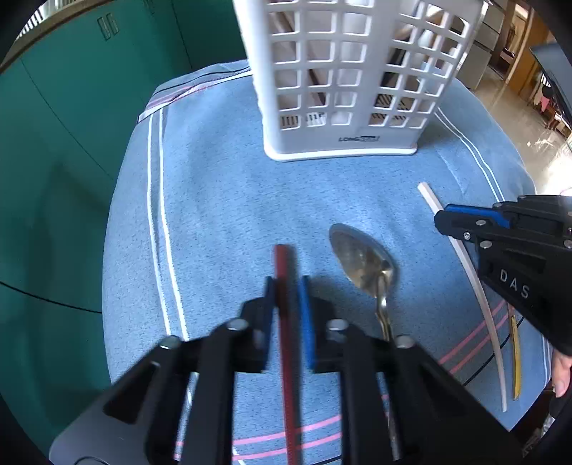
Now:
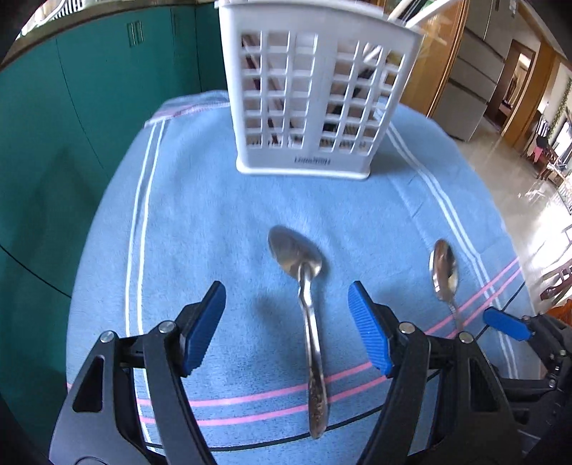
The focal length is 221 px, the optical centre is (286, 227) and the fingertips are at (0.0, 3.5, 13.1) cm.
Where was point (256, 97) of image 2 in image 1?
[292, 69]
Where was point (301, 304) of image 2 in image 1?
[380, 320]
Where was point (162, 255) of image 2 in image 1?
[201, 284]
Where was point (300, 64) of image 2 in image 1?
[351, 28]
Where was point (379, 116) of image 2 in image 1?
[437, 85]
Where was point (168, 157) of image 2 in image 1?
[177, 155]
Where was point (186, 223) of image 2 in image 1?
[221, 237]
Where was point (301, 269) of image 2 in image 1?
[376, 281]
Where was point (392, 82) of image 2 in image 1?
[450, 48]
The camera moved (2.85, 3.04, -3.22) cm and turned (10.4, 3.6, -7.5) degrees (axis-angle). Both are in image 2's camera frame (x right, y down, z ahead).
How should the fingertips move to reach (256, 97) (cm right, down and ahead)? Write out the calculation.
Same point in image 1: (292, 69)
Lens distortion: too large to triangulate
Depth by eye: about 14.1 cm
Right of the camera: about -2.2 cm
Down from the camera: about -9.5 cm
From the fingertips = (right, down, depth) - fingertips = (-2.2, -9.5, 14.1) - (0.0, 3.5, 13.1) = (-2.2, -13.0, 1.0) cm
Between the fingers? no
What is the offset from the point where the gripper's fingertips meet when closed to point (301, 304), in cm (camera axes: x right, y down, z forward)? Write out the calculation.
Same point in image 1: (380, 320)
Lens distortion: too large to triangulate
Depth by eye: about 14.3 cm
Right of the camera: about 1.0 cm
Down from the camera: about 5.2 cm
From the fingertips = (right, down, depth) - fingertips = (1.0, 5.2, 14.3) - (0.0, 3.5, 13.1) = (1.0, 1.7, 1.2) cm
Between the fingers? no
